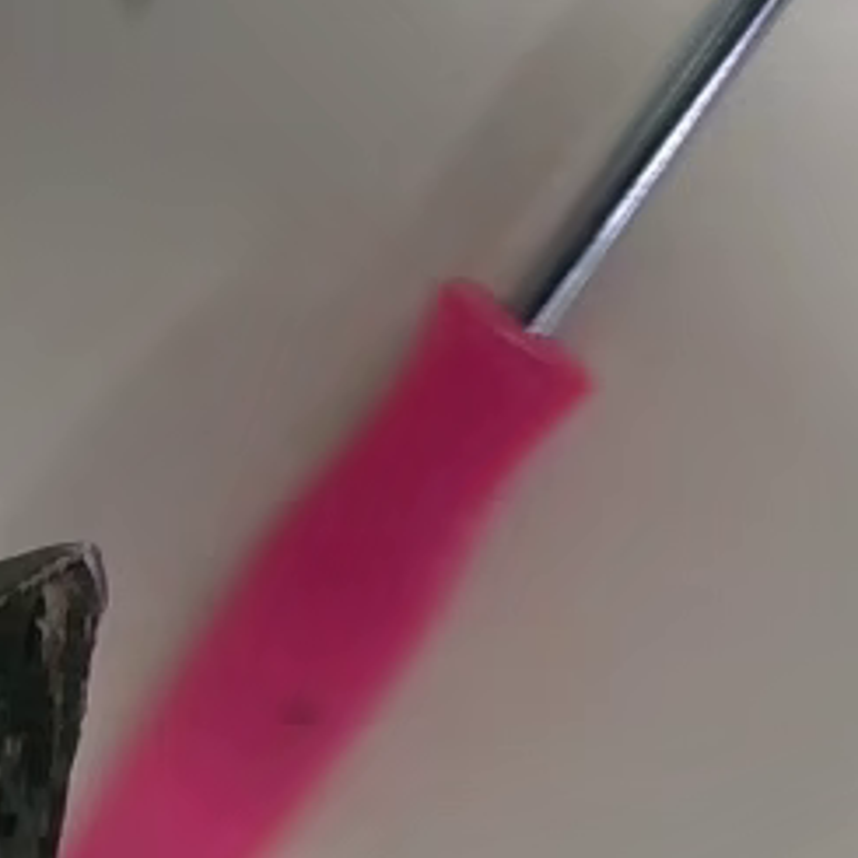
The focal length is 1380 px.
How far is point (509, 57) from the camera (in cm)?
12.7
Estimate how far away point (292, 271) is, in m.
0.13
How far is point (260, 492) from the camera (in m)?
0.14
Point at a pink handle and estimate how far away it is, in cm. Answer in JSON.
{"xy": [316, 628], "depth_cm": 13.5}
